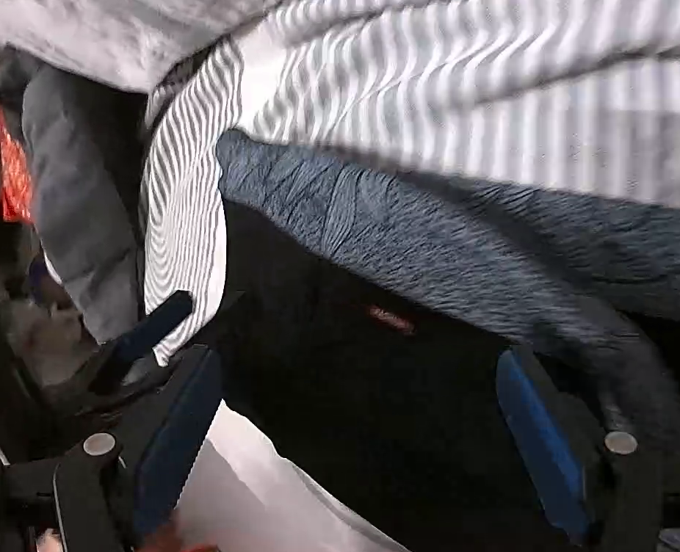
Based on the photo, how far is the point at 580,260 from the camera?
156mm

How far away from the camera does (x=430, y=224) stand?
0.575 feet

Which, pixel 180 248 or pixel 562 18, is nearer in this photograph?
pixel 562 18

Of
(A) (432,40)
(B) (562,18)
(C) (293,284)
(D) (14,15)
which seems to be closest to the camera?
(B) (562,18)

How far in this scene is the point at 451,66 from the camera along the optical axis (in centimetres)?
18.5

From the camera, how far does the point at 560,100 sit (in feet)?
0.505

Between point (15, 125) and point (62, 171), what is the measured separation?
8.85 inches

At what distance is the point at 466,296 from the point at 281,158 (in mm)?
132

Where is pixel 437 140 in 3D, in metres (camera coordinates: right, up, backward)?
(0.045, 0.063, -0.202)

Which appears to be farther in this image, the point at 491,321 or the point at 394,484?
the point at 394,484

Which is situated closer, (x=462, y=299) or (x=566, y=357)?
(x=566, y=357)

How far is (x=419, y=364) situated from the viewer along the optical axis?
0.639 ft

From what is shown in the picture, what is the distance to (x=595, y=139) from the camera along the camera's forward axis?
0.147 metres

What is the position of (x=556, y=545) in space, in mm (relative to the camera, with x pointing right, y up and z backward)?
(91, -120, -155)

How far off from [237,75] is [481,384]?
31.0 centimetres

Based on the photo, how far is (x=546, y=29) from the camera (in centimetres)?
14.3

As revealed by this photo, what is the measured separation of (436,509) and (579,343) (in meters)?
0.116

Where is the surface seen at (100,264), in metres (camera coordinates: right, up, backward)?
(-0.351, 0.009, -0.602)

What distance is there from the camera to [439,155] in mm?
203

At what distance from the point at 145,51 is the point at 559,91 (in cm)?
36.1

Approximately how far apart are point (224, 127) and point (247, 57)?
0.224ft

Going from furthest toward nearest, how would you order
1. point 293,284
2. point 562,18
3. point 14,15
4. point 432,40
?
point 14,15
point 293,284
point 432,40
point 562,18

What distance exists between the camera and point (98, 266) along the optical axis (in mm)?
601
